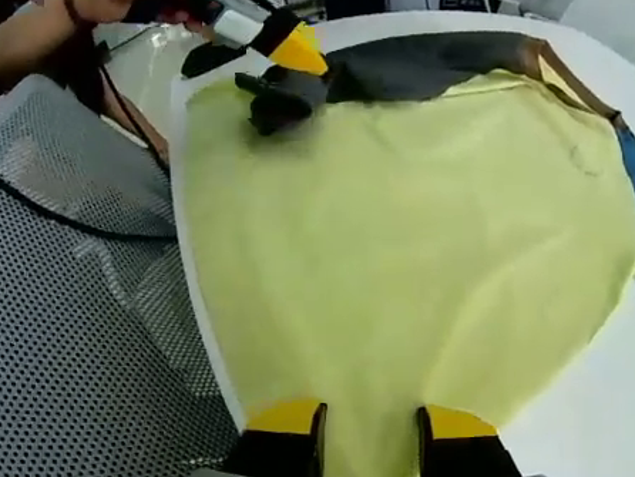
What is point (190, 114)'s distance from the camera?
0.282m

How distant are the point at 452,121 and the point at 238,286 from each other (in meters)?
0.194

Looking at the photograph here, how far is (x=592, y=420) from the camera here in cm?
8.0

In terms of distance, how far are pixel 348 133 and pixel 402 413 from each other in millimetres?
185

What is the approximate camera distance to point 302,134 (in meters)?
0.219

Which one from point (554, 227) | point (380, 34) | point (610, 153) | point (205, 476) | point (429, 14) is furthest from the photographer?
point (429, 14)

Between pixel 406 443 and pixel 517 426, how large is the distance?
53mm

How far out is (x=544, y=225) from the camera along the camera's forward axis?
145 millimetres

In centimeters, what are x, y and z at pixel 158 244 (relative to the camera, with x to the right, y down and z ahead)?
(-11.4, 0.1, 19.5)

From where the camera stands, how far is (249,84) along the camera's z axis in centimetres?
19.3

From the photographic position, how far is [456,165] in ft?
0.591

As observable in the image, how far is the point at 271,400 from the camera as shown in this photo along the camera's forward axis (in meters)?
0.122

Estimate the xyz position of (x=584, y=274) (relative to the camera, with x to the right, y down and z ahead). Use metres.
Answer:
(0.153, 0.017, 0.122)

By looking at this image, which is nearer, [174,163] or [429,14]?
[174,163]

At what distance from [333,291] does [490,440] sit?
0.098 m

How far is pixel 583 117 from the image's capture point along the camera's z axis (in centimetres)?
19.9

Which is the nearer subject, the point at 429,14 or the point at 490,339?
the point at 490,339

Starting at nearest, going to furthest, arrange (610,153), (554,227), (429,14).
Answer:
1. (554,227)
2. (610,153)
3. (429,14)

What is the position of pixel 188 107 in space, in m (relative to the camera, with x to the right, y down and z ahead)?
(-0.149, -0.148, 0.295)

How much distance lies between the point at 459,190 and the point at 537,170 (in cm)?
7.2

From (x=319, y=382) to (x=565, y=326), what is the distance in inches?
5.09

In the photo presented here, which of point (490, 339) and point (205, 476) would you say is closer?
point (205, 476)

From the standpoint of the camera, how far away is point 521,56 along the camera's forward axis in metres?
0.210
